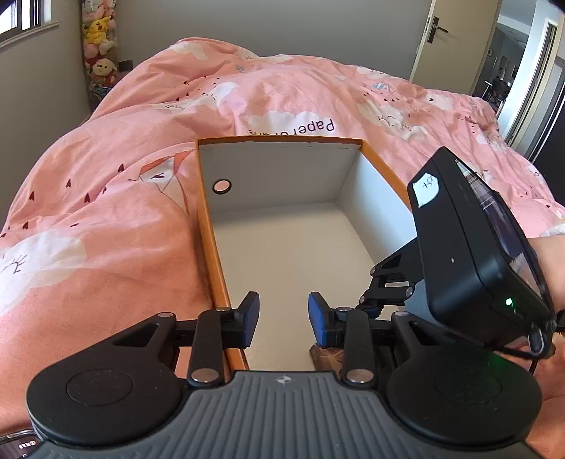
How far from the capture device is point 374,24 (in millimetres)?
1446

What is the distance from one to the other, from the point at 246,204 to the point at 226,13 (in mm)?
1818

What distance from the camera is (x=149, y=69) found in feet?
1.83

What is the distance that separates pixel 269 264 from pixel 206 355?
0.25m

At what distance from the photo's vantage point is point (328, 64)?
0.97 m

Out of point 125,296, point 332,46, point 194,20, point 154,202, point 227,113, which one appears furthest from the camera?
point 332,46

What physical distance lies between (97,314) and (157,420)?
15.7 centimetres

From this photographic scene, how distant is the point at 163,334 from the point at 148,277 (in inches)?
6.09

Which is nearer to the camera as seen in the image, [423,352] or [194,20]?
[423,352]

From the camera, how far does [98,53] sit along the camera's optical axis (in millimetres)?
1155

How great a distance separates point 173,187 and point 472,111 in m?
1.27

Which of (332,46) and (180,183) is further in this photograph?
(332,46)

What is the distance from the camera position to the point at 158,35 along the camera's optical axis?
131.1 centimetres

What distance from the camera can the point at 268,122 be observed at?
1.611ft

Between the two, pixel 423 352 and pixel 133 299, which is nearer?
pixel 423 352

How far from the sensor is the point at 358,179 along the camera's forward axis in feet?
1.15

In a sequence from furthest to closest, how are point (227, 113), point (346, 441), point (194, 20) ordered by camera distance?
point (194, 20)
point (227, 113)
point (346, 441)

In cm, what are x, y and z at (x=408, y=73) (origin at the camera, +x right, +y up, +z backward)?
(107.1, 139.7, -176.0)

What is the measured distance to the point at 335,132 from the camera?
0.48 meters

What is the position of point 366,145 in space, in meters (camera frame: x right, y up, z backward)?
(0.112, 0.121, -0.326)

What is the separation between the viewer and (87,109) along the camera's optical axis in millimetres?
1416

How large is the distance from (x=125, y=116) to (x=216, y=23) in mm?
1596

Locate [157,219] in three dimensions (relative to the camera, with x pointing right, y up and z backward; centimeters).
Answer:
(-13.5, 1.8, -26.1)
